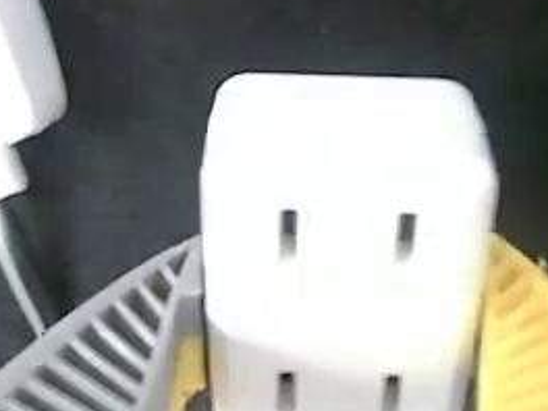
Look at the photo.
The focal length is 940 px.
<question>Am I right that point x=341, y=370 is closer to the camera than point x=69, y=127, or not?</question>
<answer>Yes.</answer>
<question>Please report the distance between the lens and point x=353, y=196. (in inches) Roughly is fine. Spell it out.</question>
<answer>Four inches.</answer>
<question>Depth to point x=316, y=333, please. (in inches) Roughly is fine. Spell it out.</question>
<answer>Four inches.</answer>
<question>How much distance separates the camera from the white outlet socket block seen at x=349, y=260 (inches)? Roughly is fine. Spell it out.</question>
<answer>Four inches.</answer>
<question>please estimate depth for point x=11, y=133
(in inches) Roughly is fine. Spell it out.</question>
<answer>Five inches.</answer>
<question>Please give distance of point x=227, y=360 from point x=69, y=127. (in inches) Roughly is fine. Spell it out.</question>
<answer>Two inches.</answer>
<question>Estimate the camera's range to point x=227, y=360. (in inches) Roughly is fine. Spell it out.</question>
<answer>Four inches.</answer>
